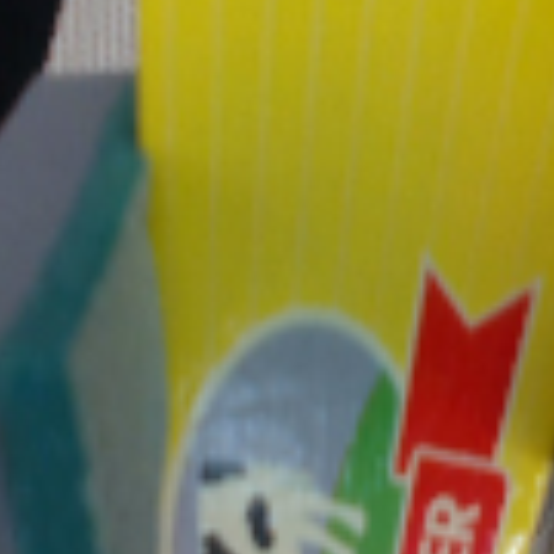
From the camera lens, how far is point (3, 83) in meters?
0.182

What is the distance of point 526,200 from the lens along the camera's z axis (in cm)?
6.1

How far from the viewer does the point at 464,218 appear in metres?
0.062

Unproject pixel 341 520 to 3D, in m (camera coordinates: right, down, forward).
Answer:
(0.006, 0.018, 0.073)

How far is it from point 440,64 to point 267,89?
0.013 meters

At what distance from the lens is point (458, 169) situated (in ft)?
0.199

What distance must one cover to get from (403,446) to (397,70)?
0.088 ft

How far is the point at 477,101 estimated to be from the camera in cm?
5.9

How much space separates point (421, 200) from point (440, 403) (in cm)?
1.5

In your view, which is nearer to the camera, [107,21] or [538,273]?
[538,273]

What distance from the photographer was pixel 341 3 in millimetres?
57

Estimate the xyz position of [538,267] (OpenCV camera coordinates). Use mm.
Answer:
(22, -1, 63)

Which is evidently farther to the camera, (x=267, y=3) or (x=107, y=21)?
(x=107, y=21)

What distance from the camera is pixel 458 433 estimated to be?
6.9 cm

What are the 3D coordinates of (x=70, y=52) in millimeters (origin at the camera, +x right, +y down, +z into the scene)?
(-50, -41, 187)

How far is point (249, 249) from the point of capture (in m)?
0.064

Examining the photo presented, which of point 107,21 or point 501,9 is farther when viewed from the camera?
point 107,21

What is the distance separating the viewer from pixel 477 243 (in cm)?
6.3

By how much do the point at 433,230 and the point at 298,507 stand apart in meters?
0.025
